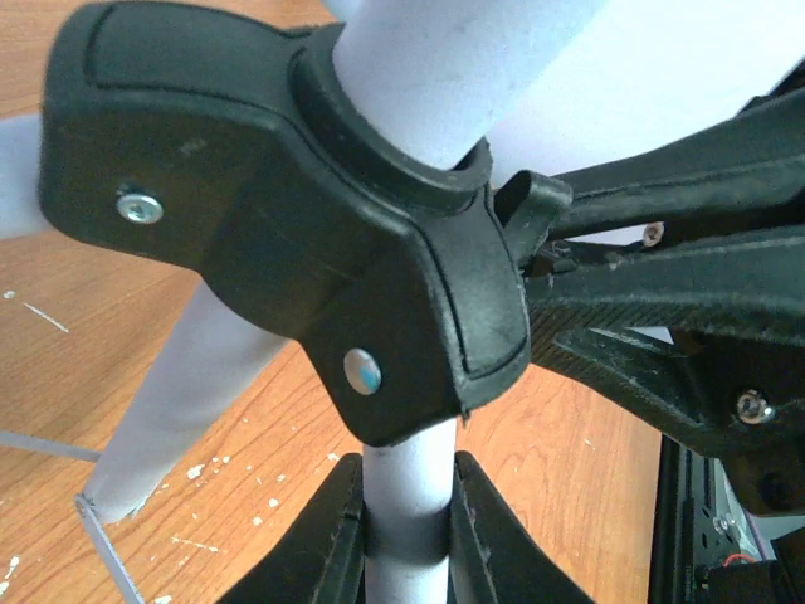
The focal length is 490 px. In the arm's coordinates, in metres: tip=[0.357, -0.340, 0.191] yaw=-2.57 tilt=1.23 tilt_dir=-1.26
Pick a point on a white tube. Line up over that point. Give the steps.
White tube: pixel (214, 355)
Where the gripper would land: below the picture
Offset right in the picture ≈ -0.040 m
Offset up in the picture ≈ 0.017 m
Picture right, in the arm's axes = (cos(yaw), sin(yaw)) = (cos(-2.57), sin(-2.57)) = (-0.841, -0.541)
Picture up, in the arm's axes = (-sin(yaw), cos(yaw)) = (0.541, -0.841)
Move = offset right × picture right + offset up × picture up = -0.040 × (-0.841, -0.541) + 0.017 × (0.541, -0.841) = (0.043, 0.007) m
Goal = tip + move = (0.357, -0.340) + (0.043, 0.007) = (0.400, -0.333) m
Distance to move = √(0.043² + 0.007²) = 0.044 m
Lined up before the move (within 0.02 m)? 0.044 ≥ 0.02, so no
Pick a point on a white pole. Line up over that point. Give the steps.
White pole: pixel (432, 72)
Where the gripper would land: below the picture
Offset right in the picture ≈ -0.040 m
Offset up in the picture ≈ 0.012 m
Picture right, in the arm's axes = (cos(yaw), sin(yaw)) = (cos(-2.57), sin(-2.57)) = (-0.841, -0.541)
Picture up, in the arm's axes = (-sin(yaw), cos(yaw)) = (0.541, -0.841)
Move = offset right × picture right + offset up × picture up = -0.040 × (-0.841, -0.541) + 0.012 × (0.541, -0.841) = (0.040, 0.012) m
Goal = tip + move = (0.357, -0.340) + (0.040, 0.012) = (0.397, -0.328) m
Distance to move = √(0.040² + 0.012²) = 0.042 m
Lined up before the move (within 0.02 m)? 0.042 ≥ 0.02, so no
